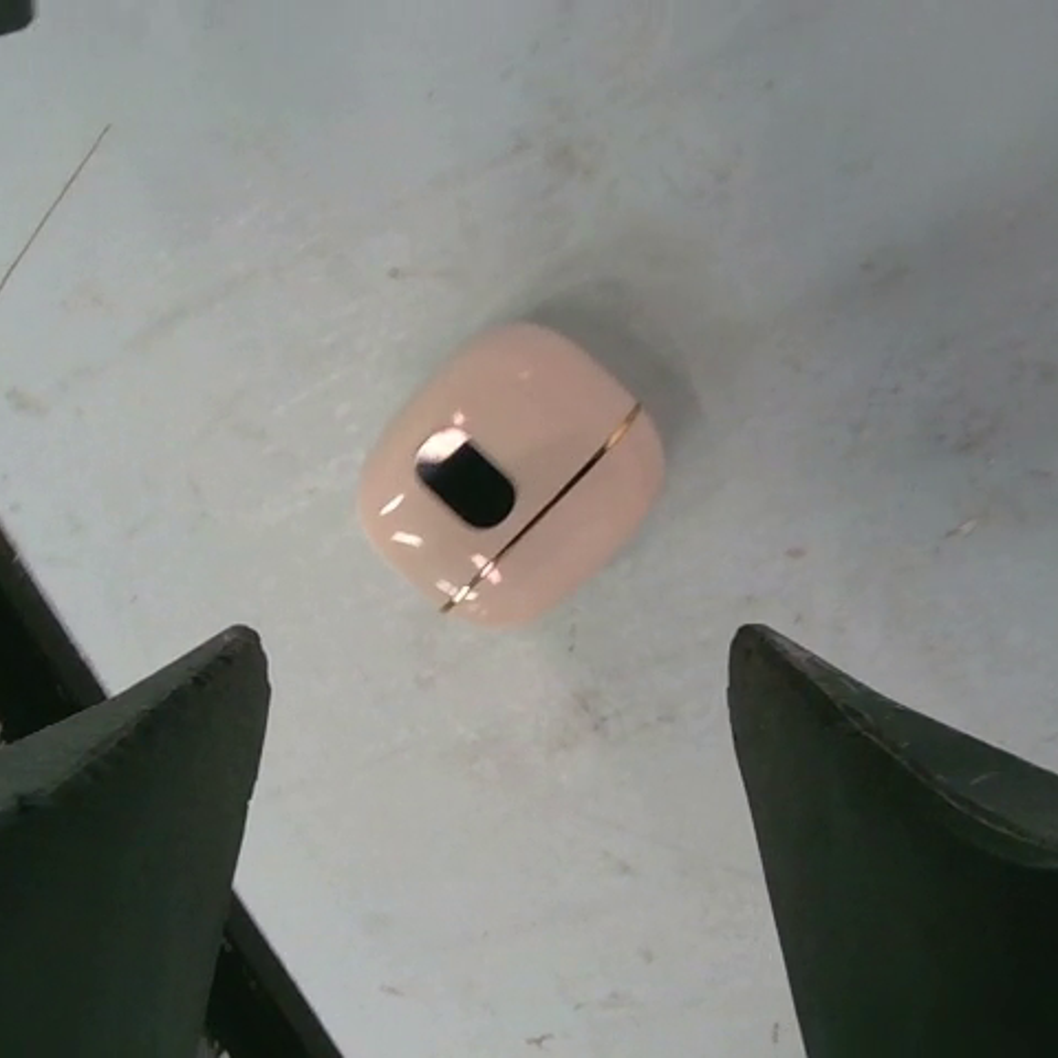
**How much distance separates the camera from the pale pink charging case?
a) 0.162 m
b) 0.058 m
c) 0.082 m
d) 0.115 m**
a)

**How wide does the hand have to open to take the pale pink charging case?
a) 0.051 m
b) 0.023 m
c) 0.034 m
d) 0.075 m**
a)

